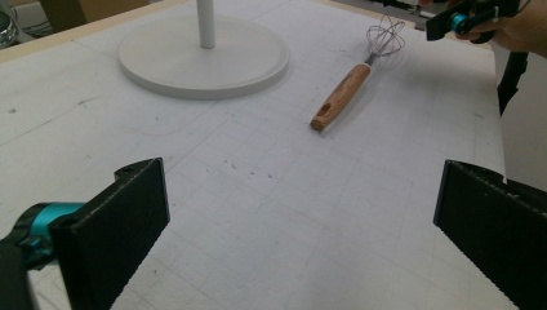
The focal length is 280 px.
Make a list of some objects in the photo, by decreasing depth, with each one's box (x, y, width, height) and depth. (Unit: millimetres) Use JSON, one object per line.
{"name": "whisk with wooden handle", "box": [311, 16, 94, 114], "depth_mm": 472}
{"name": "white round stand", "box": [119, 16, 170, 83], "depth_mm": 332}

